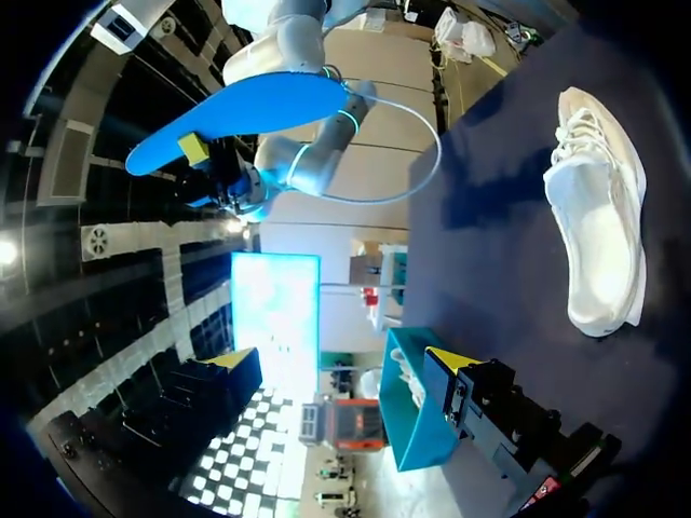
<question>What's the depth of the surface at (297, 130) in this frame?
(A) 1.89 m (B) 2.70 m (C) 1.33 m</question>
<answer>A</answer>
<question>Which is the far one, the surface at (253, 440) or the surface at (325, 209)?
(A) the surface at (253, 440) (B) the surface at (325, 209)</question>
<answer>A</answer>
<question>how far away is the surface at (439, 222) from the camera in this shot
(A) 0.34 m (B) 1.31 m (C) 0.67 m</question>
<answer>C</answer>
